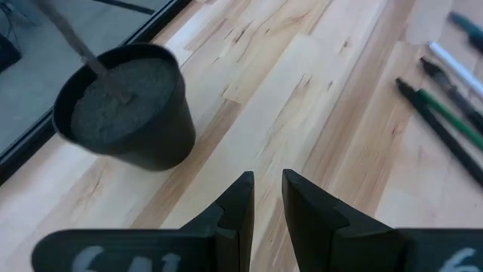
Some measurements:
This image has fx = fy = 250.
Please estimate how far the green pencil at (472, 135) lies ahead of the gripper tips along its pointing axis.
13.1 centimeters
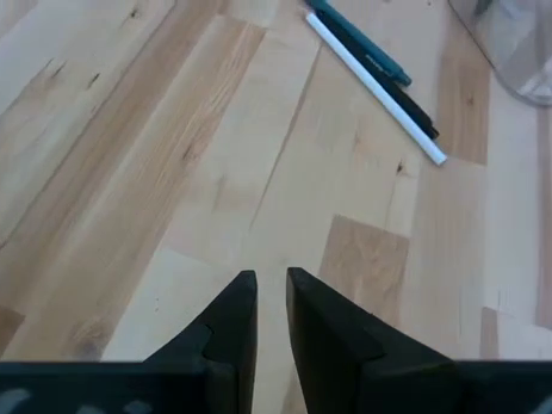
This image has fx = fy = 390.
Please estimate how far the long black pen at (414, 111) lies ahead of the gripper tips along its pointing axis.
18.1 centimeters
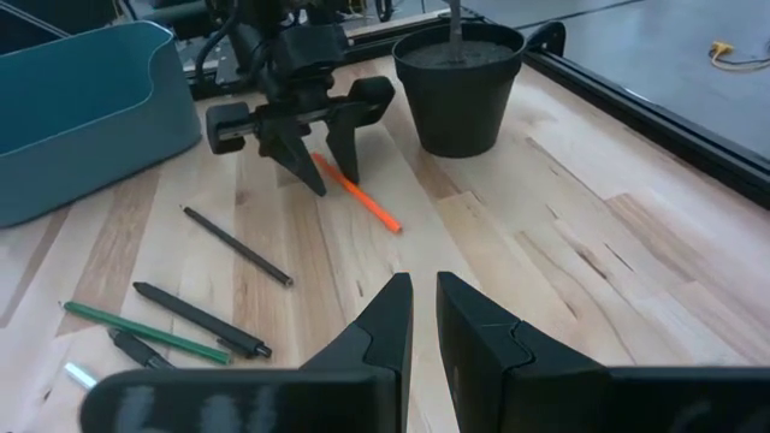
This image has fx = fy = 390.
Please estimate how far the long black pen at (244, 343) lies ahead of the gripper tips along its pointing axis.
11.5 centimeters
